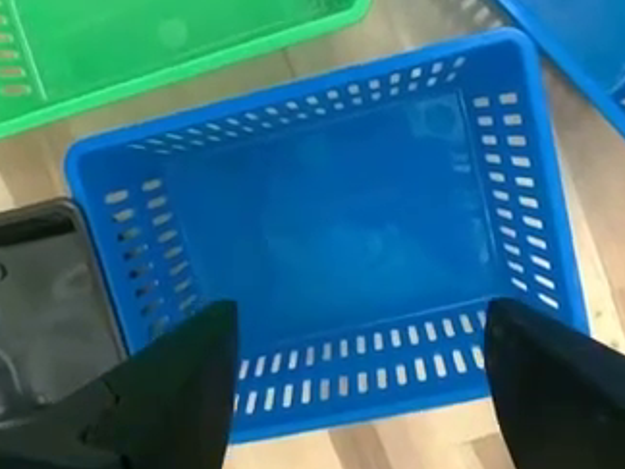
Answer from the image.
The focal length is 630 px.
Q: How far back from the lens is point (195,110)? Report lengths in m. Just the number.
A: 0.20
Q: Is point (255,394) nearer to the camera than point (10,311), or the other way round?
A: point (255,394)
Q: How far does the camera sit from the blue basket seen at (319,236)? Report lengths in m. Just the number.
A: 0.26
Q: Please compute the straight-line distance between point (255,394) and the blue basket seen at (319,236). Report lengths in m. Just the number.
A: 0.07
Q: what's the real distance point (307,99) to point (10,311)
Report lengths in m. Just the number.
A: 0.18
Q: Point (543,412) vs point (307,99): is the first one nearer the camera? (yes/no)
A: yes
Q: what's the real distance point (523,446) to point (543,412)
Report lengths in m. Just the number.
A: 0.01
